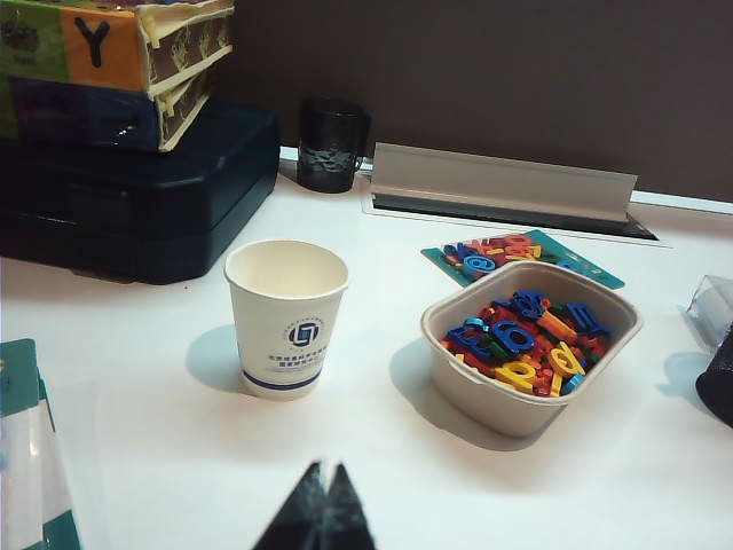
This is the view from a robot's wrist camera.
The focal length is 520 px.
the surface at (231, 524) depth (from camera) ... 25.9 cm.
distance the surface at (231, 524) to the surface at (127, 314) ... 19.6 cm.
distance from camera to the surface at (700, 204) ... 80.2 cm.
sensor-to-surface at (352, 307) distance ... 44.0 cm.
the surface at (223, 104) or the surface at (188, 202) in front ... The surface at (188, 202).
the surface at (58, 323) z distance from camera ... 36.9 cm.
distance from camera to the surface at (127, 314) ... 38.9 cm.
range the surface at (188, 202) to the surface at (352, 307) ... 15.5 cm.
